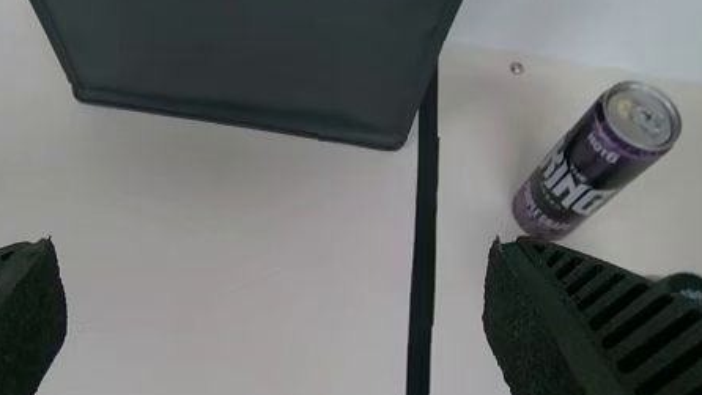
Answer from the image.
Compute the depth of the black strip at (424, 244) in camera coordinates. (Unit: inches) 20.3 inches
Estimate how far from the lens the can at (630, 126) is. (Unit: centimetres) 40.3 centimetres
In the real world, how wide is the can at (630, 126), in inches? 2.2 inches
